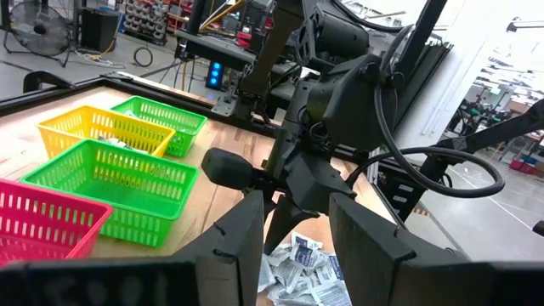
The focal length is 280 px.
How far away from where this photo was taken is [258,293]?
1.016ft

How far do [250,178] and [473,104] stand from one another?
4511mm

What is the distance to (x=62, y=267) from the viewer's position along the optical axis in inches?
1.39

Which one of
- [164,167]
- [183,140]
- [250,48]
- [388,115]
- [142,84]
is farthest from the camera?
[250,48]

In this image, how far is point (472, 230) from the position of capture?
2517 millimetres

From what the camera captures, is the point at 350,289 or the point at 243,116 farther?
the point at 243,116

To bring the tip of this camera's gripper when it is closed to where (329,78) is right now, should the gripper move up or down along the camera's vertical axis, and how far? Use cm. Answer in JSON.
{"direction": "up", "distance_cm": 8.7}

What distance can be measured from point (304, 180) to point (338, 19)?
162mm

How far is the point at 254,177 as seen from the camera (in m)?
0.29

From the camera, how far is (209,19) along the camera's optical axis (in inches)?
48.74

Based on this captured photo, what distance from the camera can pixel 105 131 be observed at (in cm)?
48.4

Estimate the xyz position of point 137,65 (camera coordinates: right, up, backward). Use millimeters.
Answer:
(-1801, 1191, -3590)

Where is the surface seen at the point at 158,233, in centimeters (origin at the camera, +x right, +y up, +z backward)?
(-13.0, -8.7, -30.8)

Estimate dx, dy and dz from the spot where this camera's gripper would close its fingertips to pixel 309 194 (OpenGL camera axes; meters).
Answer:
(0.020, -0.014, -0.125)

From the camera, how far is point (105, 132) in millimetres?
484

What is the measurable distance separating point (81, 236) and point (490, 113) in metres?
4.74

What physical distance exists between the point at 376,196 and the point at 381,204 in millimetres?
35

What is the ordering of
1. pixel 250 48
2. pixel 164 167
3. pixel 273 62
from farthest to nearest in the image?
pixel 250 48 → pixel 273 62 → pixel 164 167

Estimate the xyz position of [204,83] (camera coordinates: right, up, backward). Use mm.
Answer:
(-901, 927, -3540)

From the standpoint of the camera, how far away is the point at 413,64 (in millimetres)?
716

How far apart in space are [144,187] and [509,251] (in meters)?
3.09

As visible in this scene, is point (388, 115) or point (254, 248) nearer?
point (254, 248)

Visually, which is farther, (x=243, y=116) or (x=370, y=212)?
(x=243, y=116)

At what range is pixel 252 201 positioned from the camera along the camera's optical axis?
3.73 inches

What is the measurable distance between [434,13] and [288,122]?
0.56m

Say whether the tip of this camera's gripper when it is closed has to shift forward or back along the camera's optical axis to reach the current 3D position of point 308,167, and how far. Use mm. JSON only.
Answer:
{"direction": "forward", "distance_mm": 146}

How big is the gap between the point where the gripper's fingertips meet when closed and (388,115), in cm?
15.1
